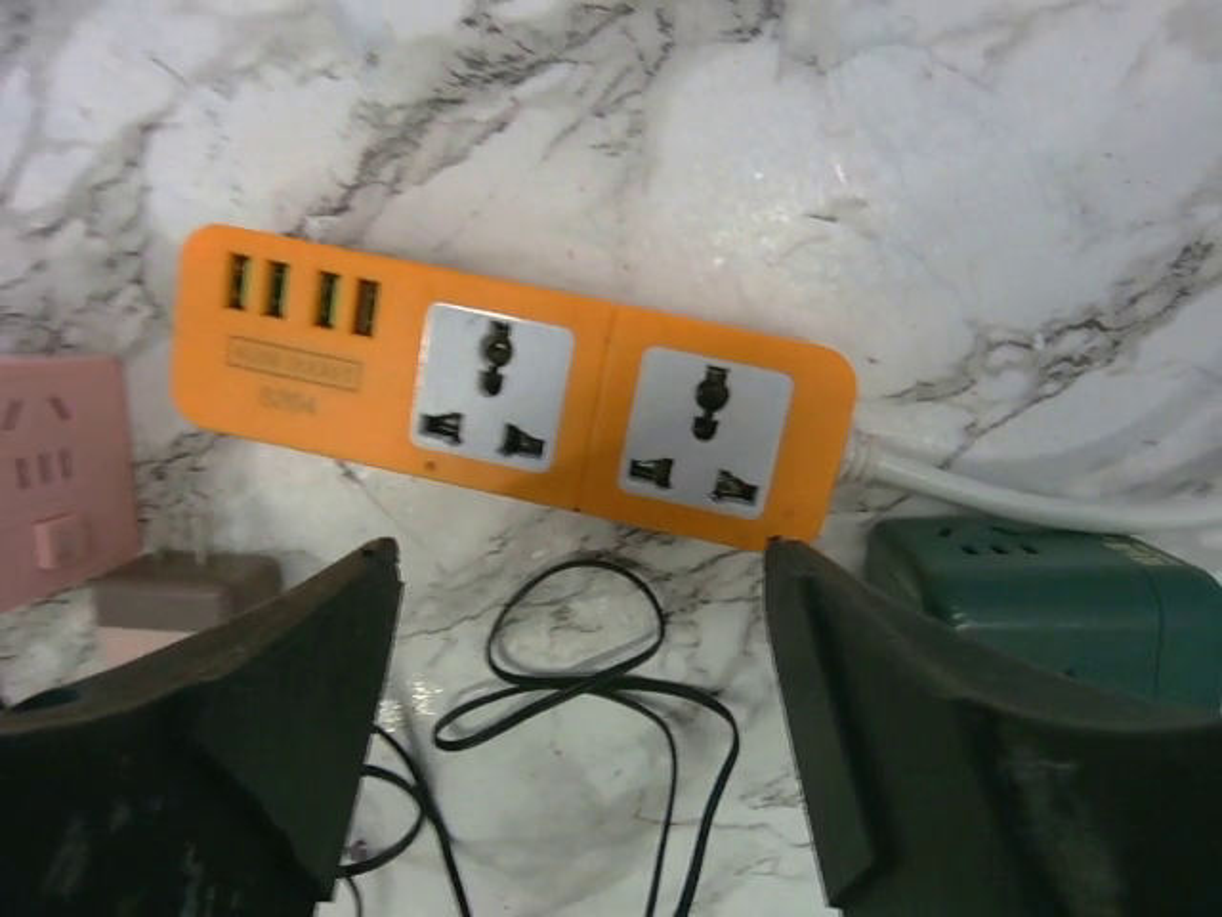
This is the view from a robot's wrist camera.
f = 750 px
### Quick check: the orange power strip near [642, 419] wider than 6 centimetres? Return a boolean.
false

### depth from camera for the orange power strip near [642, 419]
17 centimetres

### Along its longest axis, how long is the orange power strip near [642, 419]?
16 centimetres

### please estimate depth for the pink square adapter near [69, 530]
19 centimetres

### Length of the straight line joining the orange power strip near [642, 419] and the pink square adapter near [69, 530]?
15 centimetres

